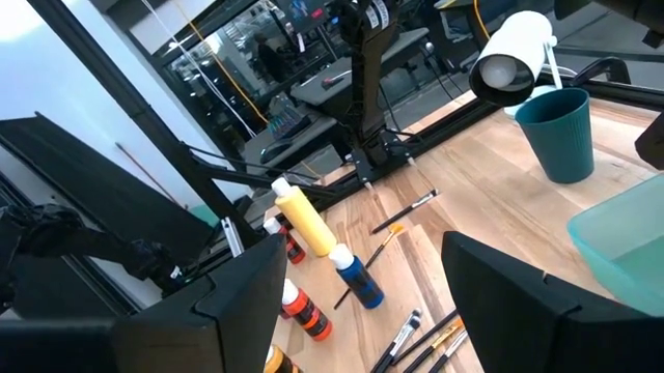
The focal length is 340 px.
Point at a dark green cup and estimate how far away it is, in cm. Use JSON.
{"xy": [558, 130], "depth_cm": 40.0}
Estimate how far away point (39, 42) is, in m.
2.840
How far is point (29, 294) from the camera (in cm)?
228.0
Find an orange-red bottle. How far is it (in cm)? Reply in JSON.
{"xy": [298, 305], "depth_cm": 43.8}
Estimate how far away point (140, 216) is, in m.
2.729
